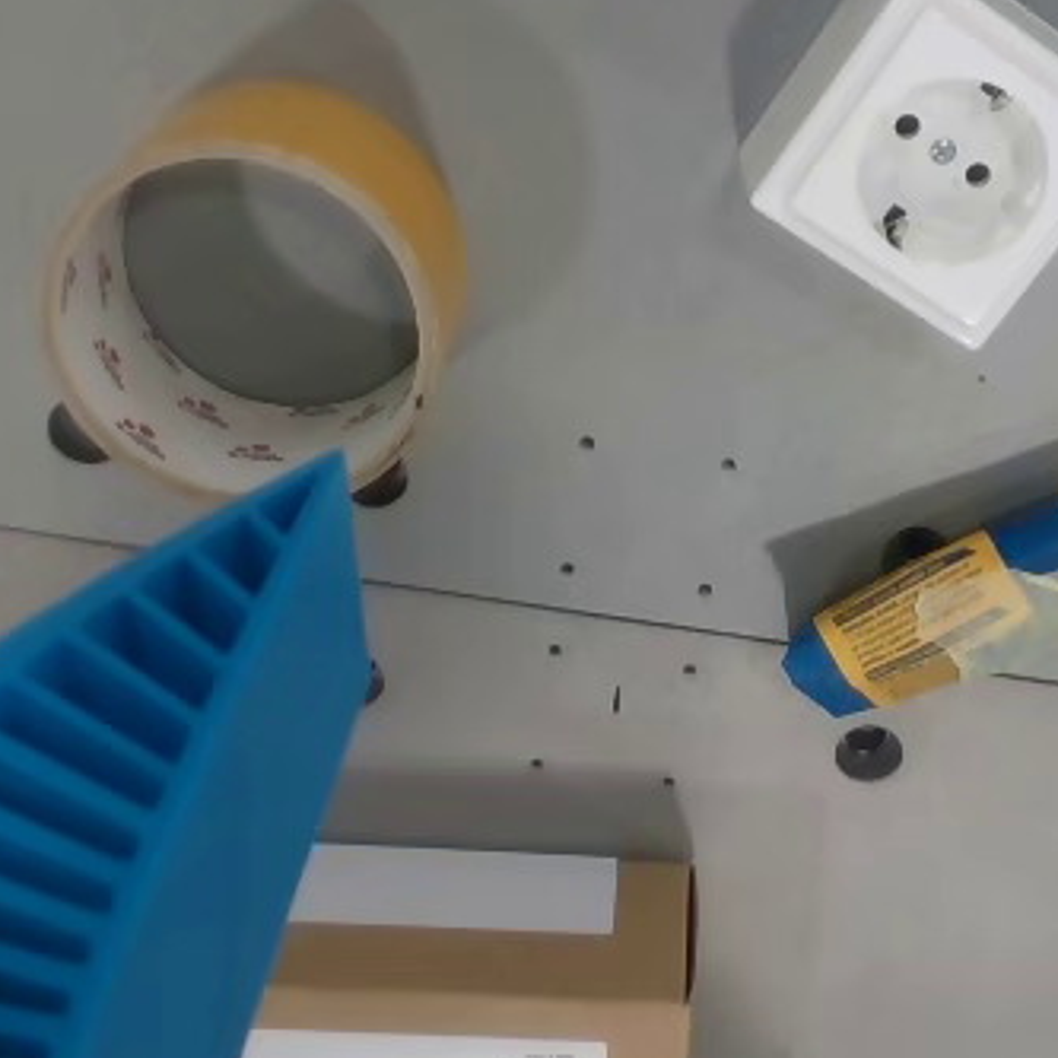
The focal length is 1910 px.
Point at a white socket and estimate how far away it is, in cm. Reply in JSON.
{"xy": [935, 144], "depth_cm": 41.4}
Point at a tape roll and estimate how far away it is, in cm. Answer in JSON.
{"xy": [208, 440], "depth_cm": 44.5}
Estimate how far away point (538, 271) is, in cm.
46.0
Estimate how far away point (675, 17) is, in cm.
43.3
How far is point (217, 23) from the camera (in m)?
0.433
